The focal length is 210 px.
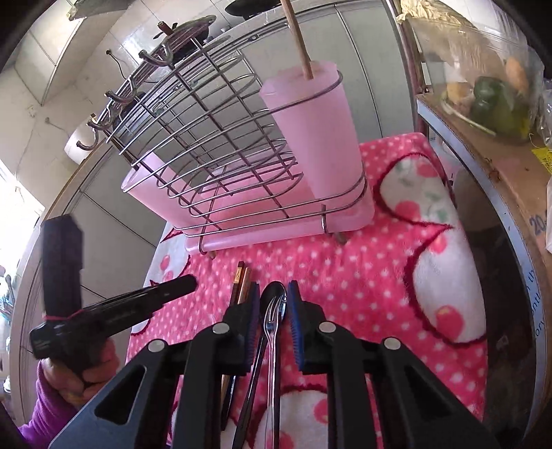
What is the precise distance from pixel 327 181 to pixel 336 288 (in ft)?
0.339

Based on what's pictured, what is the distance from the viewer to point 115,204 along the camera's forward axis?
792mm

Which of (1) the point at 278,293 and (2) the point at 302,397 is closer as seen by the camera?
(2) the point at 302,397

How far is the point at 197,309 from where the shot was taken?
27.1 centimetres

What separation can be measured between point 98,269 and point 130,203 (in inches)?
14.70

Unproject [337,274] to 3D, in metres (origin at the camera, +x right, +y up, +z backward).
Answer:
(0.065, -0.040, -0.210)

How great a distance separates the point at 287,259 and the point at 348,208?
9.4 cm

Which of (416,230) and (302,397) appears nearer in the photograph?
(302,397)

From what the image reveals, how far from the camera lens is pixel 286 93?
11.2 centimetres

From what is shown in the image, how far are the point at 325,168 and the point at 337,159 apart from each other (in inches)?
0.51

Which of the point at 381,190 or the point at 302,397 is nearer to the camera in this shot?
the point at 302,397

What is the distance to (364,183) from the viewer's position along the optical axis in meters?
0.196

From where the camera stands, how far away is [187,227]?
0.903 feet

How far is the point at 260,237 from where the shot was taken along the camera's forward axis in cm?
24.3

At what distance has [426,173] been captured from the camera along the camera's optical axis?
205 mm

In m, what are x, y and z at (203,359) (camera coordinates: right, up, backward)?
(-0.025, -0.043, -0.061)

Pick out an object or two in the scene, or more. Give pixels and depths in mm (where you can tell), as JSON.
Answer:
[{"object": "dark spoon", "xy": [273, 293], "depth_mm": 220}, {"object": "clear fork", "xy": [273, 325]}, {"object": "wire rack", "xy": [214, 138]}]

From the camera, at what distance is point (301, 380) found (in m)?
0.164
